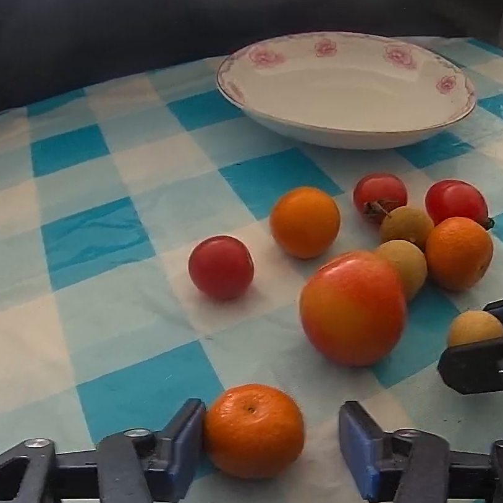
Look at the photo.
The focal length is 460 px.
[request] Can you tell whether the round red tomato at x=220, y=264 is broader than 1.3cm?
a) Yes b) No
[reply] a
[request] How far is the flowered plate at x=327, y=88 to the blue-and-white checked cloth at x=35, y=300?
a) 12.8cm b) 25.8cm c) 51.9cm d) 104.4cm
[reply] b
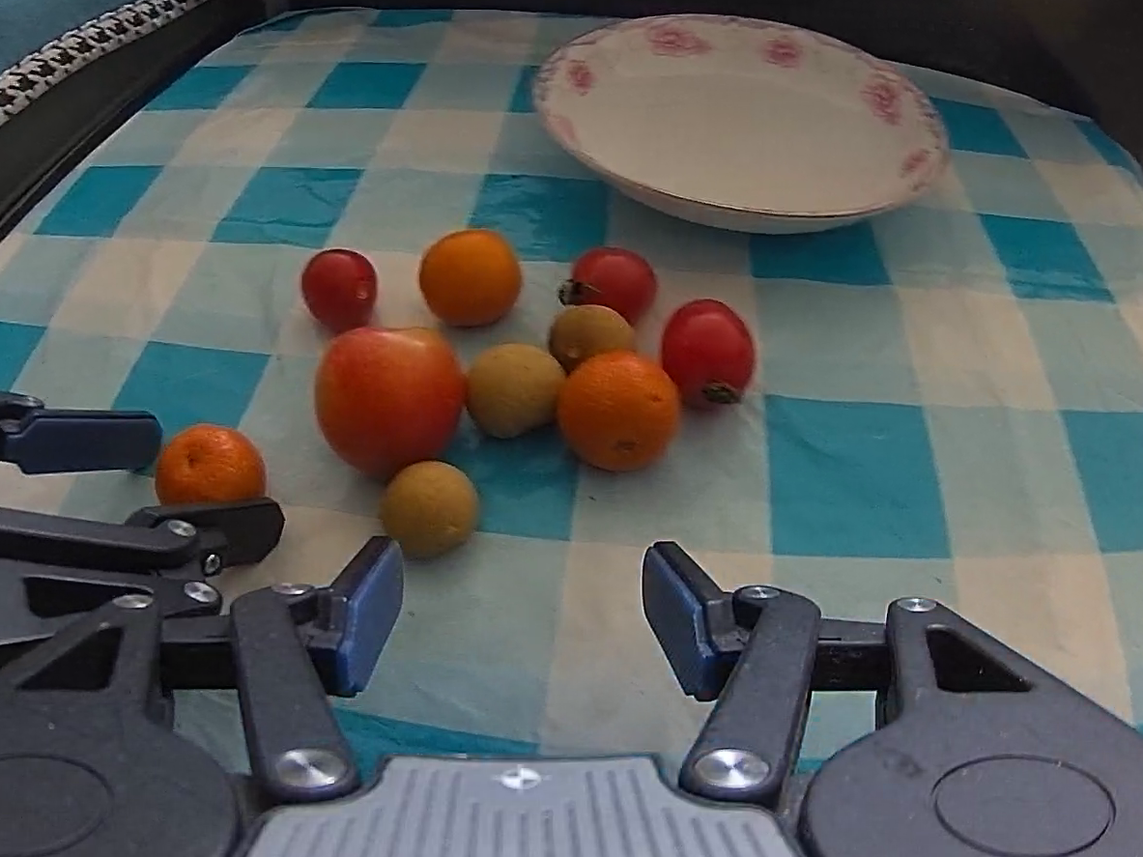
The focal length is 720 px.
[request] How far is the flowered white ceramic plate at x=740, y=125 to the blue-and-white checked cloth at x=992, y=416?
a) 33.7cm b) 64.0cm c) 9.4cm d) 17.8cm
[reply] d
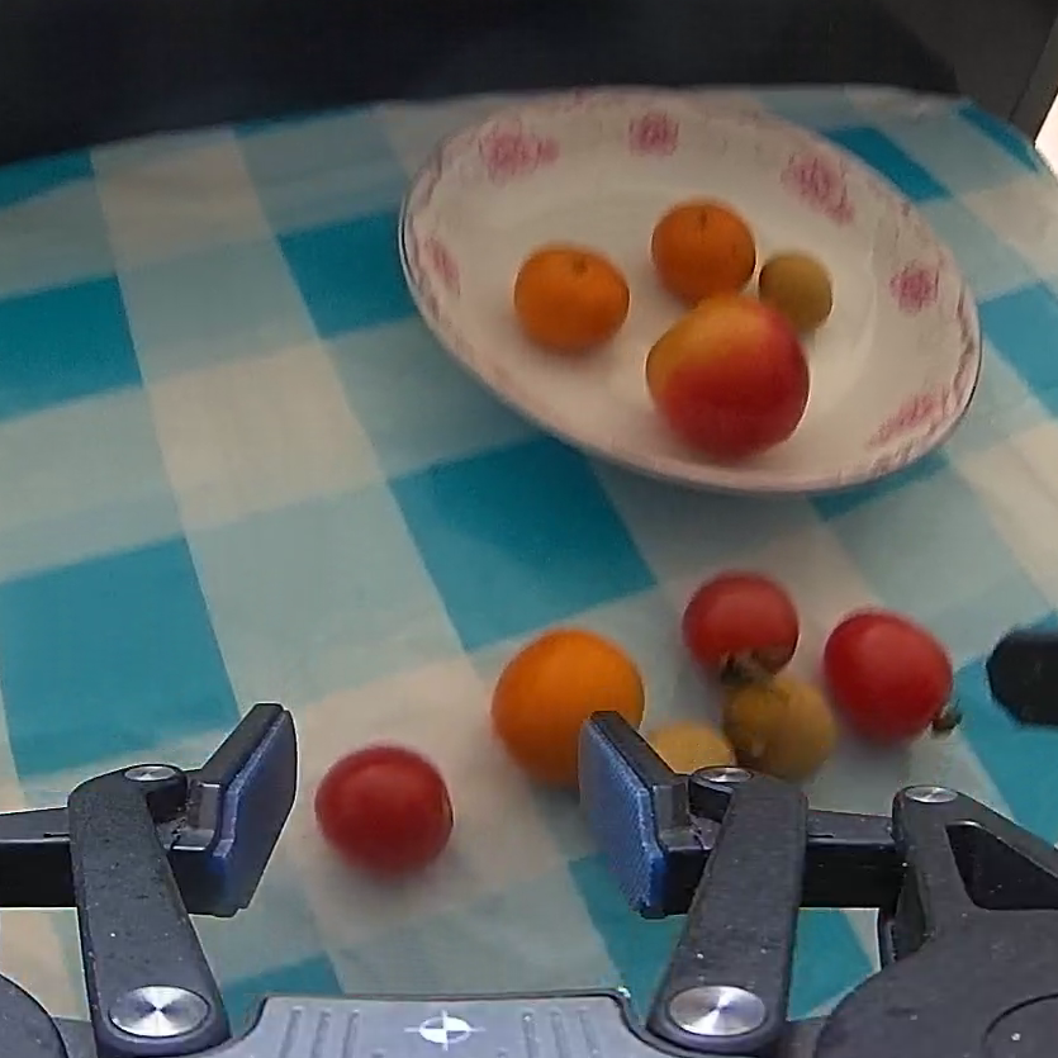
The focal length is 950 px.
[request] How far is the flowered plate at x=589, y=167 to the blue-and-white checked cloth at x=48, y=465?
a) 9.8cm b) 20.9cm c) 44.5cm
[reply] b
